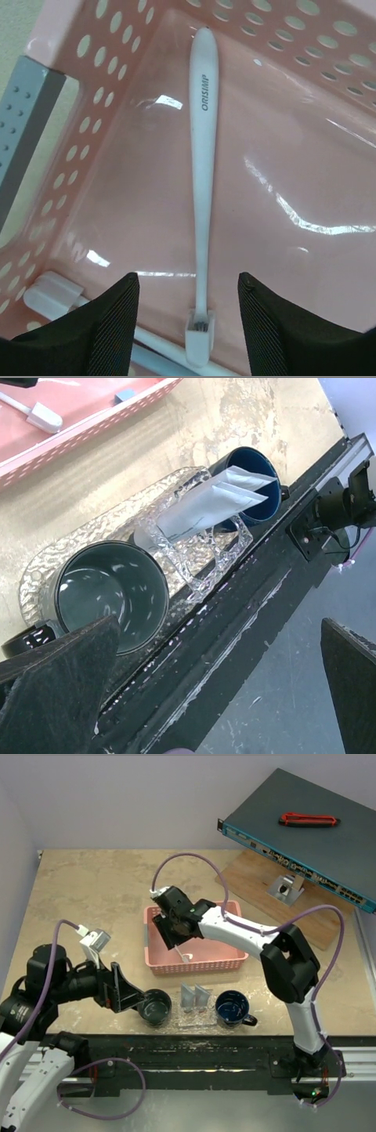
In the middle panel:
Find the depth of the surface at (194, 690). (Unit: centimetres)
38.8 centimetres.
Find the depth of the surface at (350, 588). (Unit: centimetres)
58.9 centimetres.
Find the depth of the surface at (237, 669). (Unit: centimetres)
42.3 centimetres.
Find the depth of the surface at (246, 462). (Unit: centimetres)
40.2 centimetres.
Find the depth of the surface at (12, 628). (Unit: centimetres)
31.5 centimetres.
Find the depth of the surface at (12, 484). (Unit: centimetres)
33.2 centimetres.
